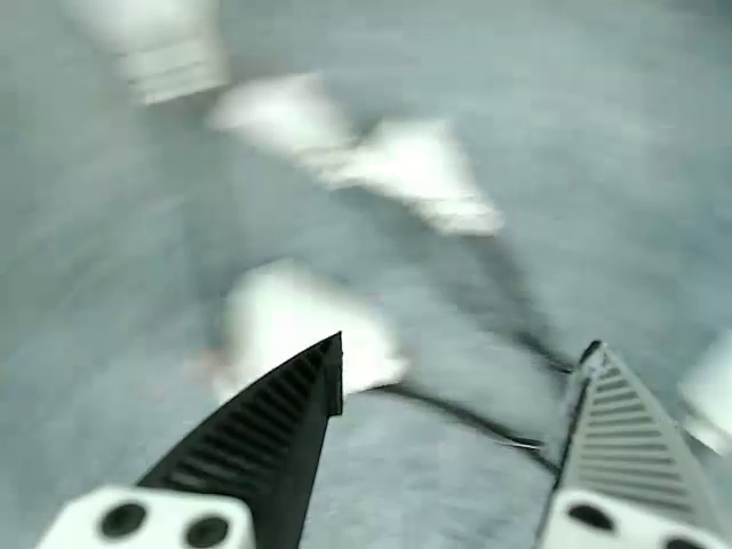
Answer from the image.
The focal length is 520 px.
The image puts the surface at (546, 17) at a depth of 15 cm.
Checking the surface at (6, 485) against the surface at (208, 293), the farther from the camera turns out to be the surface at (6, 485).
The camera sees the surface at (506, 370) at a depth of 20 cm.
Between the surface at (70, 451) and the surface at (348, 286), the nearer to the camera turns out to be the surface at (348, 286).
